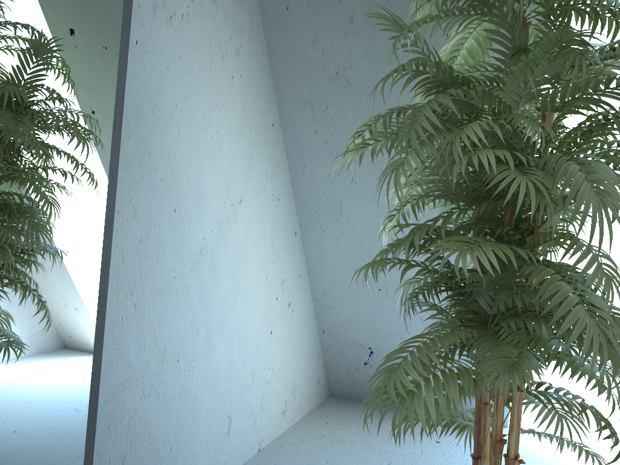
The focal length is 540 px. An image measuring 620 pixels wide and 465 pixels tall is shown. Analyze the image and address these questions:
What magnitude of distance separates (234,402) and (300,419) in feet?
2.90

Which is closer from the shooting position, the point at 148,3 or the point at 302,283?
the point at 148,3

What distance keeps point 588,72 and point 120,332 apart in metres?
1.48

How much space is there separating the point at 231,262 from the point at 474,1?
4.21 ft

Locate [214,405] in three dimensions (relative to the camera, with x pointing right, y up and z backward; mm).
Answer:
(-377, -679, -2110)

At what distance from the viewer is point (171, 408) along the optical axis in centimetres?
183

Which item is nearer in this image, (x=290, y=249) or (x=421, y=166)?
(x=421, y=166)

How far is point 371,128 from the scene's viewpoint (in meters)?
1.78

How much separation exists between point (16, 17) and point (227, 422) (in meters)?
1.66

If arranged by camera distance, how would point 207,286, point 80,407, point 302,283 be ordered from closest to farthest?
point 80,407 → point 207,286 → point 302,283

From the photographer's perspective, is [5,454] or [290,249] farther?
[290,249]

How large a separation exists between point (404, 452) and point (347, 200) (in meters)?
1.29

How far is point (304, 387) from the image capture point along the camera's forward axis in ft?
10.2

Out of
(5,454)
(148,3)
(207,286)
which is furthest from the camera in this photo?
(207,286)

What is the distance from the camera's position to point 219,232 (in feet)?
6.76

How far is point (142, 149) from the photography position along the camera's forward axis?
160cm

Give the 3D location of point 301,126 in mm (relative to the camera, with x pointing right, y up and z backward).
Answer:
(-41, 492, -2501)

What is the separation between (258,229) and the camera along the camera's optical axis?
2384 mm

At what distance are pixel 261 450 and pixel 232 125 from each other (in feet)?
5.04

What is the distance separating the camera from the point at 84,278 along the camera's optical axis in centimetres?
143

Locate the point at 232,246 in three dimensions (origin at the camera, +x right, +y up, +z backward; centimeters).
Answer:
(-31, -6, -216)

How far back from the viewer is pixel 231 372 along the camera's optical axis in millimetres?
2231

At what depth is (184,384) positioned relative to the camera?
1.90 metres
